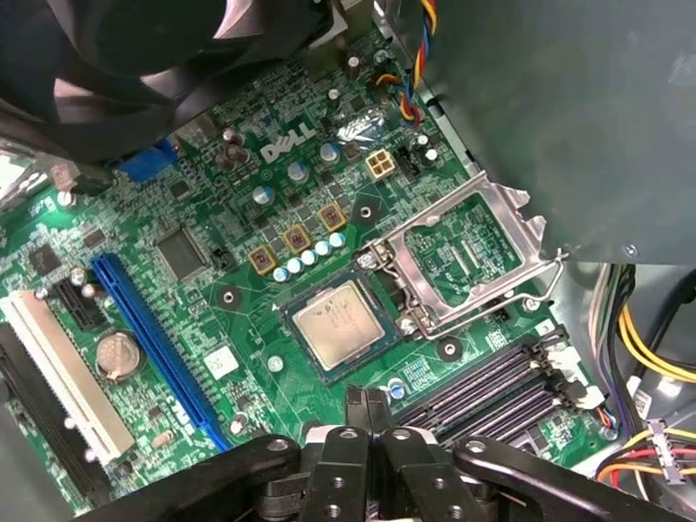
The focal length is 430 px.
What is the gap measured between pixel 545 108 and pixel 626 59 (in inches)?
1.47

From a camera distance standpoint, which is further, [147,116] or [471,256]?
[471,256]

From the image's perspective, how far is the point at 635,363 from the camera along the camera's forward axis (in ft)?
0.690

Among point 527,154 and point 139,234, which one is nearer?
point 527,154

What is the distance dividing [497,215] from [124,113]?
0.464 feet

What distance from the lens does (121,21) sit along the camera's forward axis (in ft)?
0.306

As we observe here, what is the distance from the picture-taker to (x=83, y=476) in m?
0.193

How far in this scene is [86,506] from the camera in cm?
19.9

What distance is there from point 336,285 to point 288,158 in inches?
2.46

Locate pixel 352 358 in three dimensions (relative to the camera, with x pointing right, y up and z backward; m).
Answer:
(0.003, -0.040, -0.196)

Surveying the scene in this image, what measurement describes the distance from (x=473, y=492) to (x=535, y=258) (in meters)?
0.106

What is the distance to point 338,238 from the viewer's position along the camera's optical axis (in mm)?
191

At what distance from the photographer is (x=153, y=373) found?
0.202 meters

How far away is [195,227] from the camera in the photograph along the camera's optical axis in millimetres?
200

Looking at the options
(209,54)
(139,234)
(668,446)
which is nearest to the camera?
(209,54)

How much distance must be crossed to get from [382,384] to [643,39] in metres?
0.159

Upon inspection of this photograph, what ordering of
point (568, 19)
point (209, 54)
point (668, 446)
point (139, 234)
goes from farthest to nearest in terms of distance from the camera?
point (139, 234) > point (668, 446) > point (209, 54) > point (568, 19)

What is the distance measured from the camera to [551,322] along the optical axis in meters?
0.200

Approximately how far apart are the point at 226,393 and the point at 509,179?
160 millimetres

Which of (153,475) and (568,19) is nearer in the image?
(568,19)

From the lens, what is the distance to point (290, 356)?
202 millimetres

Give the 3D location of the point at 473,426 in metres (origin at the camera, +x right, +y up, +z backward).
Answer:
(0.059, -0.072, -0.197)

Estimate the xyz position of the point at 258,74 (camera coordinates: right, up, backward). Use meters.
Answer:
(-0.030, 0.067, -0.146)
